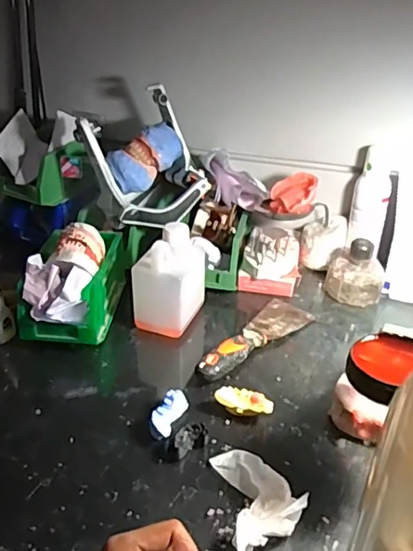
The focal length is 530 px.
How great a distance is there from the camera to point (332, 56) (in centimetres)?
107.8

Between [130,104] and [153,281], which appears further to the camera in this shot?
[130,104]

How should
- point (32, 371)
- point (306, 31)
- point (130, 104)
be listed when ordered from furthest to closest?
point (306, 31), point (130, 104), point (32, 371)

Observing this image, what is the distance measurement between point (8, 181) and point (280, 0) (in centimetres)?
63.1

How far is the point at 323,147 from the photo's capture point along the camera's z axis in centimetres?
115.3

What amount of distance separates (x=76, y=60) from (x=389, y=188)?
21.50 inches

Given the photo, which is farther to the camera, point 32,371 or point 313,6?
point 313,6

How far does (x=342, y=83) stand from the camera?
3.601 feet

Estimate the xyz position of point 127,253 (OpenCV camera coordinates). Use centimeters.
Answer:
(-11.7, -3.2, 77.6)

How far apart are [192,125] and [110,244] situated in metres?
0.459

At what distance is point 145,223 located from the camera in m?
0.766

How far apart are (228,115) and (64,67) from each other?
13.59 inches

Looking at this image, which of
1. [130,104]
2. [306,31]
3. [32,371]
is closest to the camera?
[32,371]

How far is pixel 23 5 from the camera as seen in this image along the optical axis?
0.800 m

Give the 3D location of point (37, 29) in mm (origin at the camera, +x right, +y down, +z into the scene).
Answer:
(-266, -387, 821)

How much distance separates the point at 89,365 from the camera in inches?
25.23

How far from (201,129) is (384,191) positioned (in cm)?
44.4

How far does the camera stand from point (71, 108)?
3.056 ft

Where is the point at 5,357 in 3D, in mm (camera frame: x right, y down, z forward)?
(-256, 104, 654)

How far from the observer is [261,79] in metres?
1.067

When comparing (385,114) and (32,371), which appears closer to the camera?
(32,371)

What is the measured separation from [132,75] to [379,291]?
575 millimetres

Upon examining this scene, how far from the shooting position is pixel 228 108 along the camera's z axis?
1.073 meters
